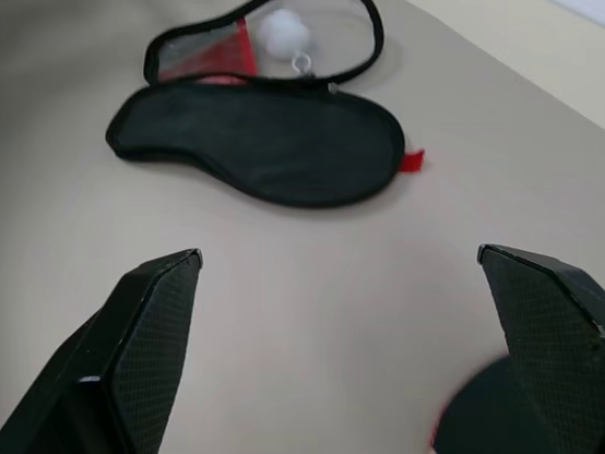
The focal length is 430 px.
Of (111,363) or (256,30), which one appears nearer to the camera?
(111,363)

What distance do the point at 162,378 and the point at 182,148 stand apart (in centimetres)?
28.9

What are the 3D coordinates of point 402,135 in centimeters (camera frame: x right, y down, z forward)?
(8.2, -7.5, 35.7)

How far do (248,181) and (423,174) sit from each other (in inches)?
5.43

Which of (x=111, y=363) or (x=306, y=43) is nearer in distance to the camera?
(x=111, y=363)

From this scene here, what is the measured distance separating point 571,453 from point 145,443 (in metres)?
0.070

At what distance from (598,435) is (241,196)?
281mm

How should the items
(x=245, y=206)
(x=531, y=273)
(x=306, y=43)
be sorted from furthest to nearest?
(x=306, y=43), (x=245, y=206), (x=531, y=273)

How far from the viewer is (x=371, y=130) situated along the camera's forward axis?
1.197ft

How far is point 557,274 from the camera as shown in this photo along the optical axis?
0.076m

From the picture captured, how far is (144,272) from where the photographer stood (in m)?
0.081

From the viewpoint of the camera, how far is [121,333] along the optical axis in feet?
0.212

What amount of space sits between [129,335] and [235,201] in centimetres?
26.2

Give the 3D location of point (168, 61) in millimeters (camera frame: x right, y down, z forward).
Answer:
(-139, -172, 443)

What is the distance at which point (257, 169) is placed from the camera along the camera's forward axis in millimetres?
335

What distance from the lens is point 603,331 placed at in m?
0.064

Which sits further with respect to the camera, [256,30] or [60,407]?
[256,30]

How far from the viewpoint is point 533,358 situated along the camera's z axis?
8.3cm

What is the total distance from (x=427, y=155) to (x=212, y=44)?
26.4 cm

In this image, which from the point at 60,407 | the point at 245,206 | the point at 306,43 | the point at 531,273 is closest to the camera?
the point at 60,407

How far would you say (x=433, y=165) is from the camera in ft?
1.151

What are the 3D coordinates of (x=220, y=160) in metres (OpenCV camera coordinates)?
(-0.065, -0.052, 0.337)

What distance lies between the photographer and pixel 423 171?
346 mm
